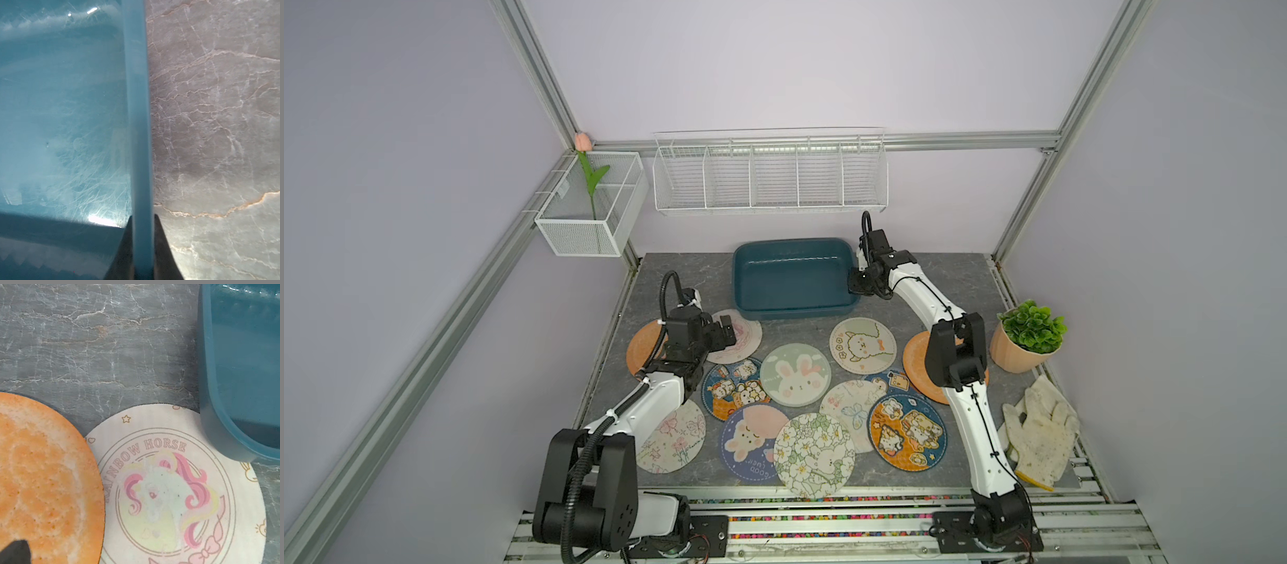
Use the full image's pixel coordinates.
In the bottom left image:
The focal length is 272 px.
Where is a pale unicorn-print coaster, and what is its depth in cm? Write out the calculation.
Position in the image: (168, 510)
Edges: (105, 525), (266, 525)
Size in pixels = 266 − 105 = 161 px
Physical size ≈ 13.8 cm
Depth = focal length × physical size ÷ size in pixels = 272 × 13.8 ÷ 161 = 23.3 cm
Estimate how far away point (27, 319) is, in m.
0.309
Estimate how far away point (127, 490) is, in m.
0.234
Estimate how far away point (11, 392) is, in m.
0.263
